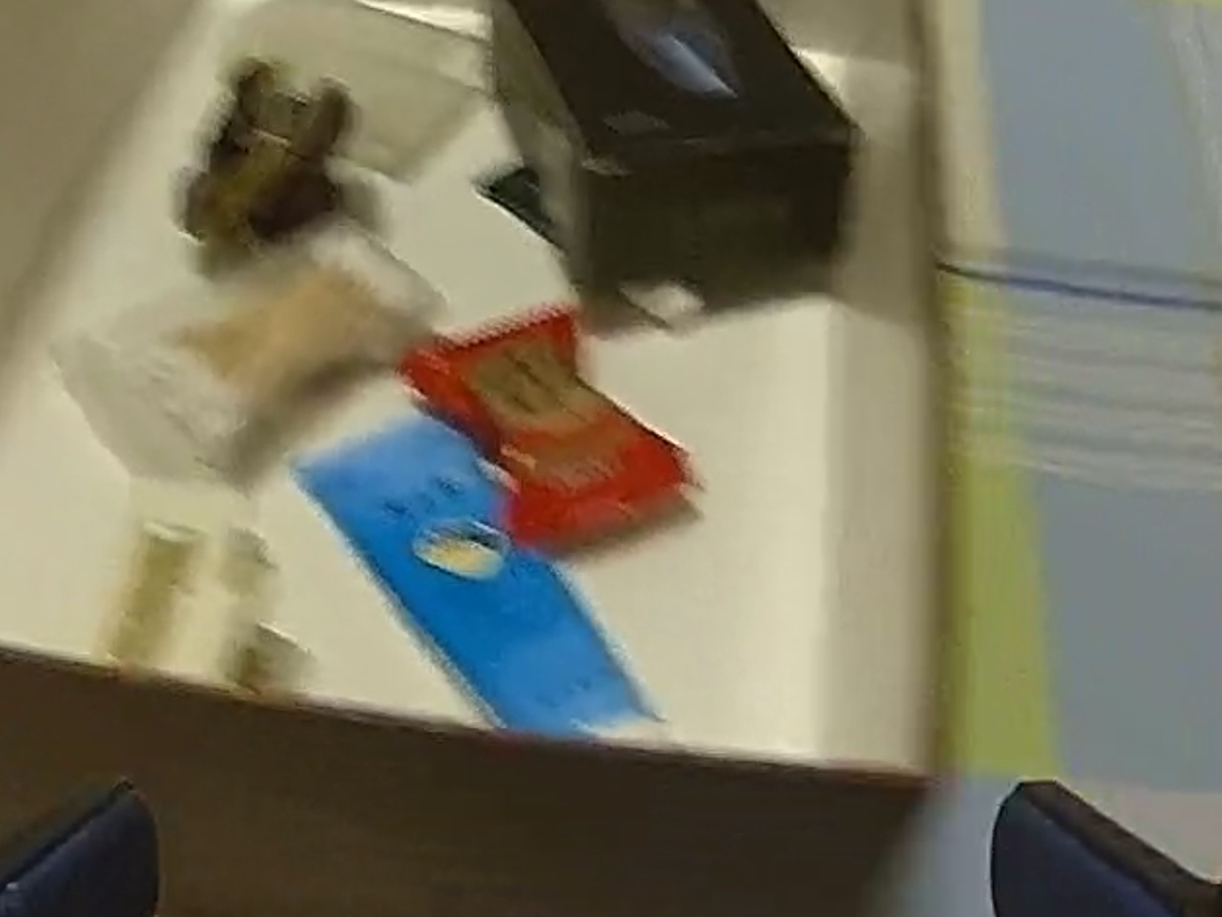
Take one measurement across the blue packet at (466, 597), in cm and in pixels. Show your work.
Actual span ≈ 3.6 cm
Endpoints: (415, 637), (530, 550)
Apparent span = sqrt((530 - 415)^2 + (637 - 550)^2) = 144 px
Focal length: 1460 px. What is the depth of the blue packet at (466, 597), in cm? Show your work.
Depth = focal length * actual span / apparent span = 1460 * 3.6 / 144 = 36.5 cm
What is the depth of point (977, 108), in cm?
49.8
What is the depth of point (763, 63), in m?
0.414
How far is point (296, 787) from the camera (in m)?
0.232
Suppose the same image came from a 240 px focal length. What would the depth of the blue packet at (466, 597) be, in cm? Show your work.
Depth = focal length * actual span / apparent span = 240 * 3.6 / 144 = 6.0 cm
